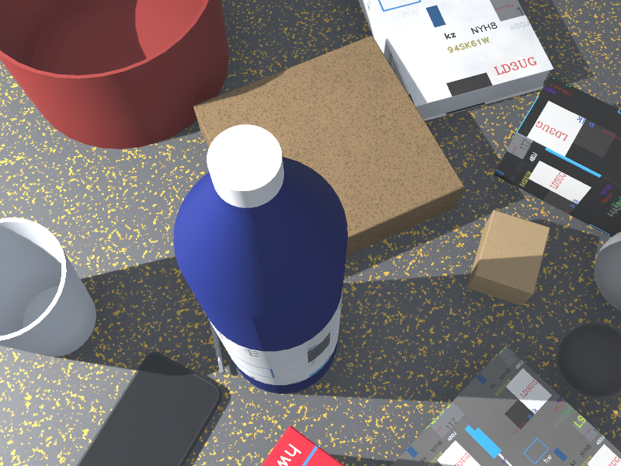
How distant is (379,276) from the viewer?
580 millimetres

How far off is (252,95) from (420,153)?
0.505ft

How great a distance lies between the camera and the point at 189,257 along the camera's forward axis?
0.327 metres

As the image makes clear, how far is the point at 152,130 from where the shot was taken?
0.610m

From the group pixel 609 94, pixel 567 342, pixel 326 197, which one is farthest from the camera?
pixel 609 94

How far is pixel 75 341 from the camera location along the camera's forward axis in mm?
540

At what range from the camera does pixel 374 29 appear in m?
0.662

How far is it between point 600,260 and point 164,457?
37.1 centimetres

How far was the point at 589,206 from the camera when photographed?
57.0 cm

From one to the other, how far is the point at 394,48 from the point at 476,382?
1.009ft

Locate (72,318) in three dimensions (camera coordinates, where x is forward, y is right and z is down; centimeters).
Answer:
(50.4, -17.5, 6.3)

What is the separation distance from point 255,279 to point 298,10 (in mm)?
446

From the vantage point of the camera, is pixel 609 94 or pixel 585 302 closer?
pixel 585 302

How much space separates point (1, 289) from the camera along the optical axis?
0.532 m

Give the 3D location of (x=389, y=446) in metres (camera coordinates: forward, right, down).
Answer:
(0.528, 0.061, 0.164)

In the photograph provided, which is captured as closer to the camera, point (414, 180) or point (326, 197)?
point (326, 197)

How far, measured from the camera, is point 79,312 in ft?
1.688
